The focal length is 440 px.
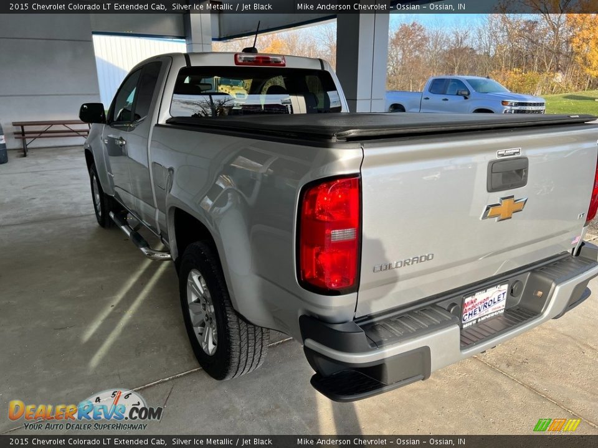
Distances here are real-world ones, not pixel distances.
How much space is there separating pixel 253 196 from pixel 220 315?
74 centimetres

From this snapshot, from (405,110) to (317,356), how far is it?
44.5 ft

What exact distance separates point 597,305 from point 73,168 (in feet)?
33.2

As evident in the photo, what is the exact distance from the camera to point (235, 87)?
3420 millimetres

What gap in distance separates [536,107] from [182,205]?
12147mm

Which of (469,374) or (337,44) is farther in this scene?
(337,44)

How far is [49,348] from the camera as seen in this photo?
2.90 metres

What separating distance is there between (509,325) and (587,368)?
1027 mm

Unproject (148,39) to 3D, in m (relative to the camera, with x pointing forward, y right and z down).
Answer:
(20.30, -6.90, -8.47)

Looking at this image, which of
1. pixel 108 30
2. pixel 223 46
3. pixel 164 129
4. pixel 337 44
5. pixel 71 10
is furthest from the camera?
pixel 223 46

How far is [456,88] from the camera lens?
12.7 m

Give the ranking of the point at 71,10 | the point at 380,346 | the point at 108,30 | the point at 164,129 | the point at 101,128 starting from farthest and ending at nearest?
the point at 108,30 → the point at 71,10 → the point at 101,128 → the point at 164,129 → the point at 380,346

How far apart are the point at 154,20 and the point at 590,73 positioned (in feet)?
52.0

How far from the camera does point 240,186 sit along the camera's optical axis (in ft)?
6.38

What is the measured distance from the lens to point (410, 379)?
1.72 m

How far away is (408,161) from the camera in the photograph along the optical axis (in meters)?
1.63

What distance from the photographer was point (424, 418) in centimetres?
227

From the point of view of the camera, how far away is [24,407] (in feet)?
7.76

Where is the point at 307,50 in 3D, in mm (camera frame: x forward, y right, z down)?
(22734, 432, -8909)

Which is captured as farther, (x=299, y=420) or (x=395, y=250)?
(x=299, y=420)

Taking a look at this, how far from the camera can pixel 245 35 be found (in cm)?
1928

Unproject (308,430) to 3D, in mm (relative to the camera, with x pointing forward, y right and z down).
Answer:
(2201, 45, 1027)

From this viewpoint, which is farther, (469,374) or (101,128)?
(101,128)
